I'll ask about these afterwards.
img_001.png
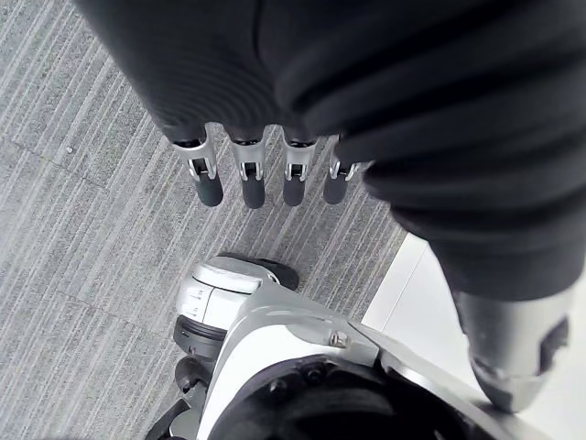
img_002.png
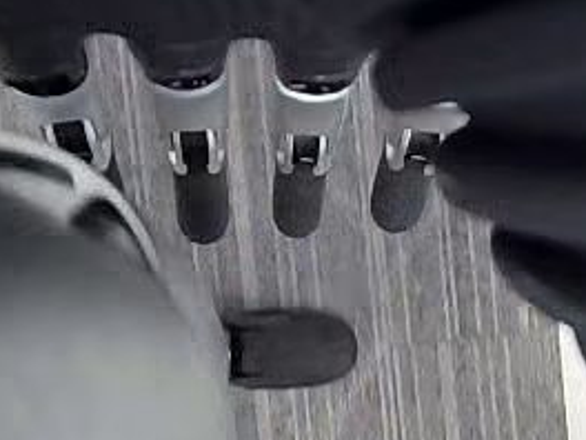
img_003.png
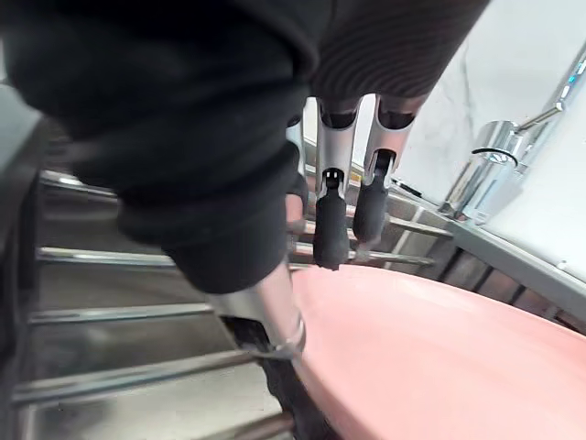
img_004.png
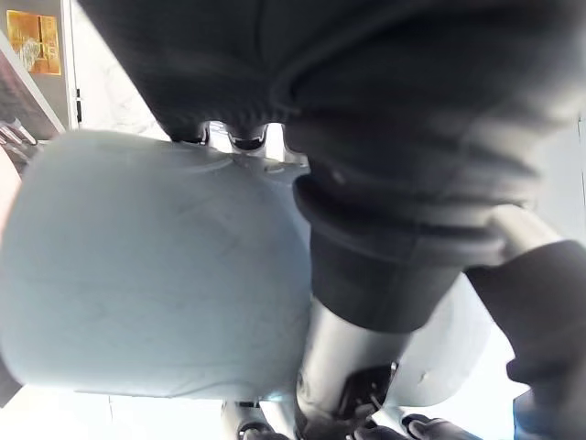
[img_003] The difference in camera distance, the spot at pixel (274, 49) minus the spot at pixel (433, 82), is -0.043 metres.
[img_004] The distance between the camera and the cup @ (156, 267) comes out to 0.081 metres.
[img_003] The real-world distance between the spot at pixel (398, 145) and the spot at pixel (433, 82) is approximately 0.039 metres.
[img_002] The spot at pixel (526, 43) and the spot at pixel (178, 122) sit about 0.109 metres from each other.
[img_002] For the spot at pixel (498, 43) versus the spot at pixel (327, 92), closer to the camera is the spot at pixel (498, 43).
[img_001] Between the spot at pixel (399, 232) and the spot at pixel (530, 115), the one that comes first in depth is the spot at pixel (530, 115).
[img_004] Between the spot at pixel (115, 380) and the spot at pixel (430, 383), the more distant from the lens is the spot at pixel (430, 383).
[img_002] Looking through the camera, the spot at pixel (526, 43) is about 0.063 metres away.
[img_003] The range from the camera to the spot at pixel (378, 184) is 0.137 metres.
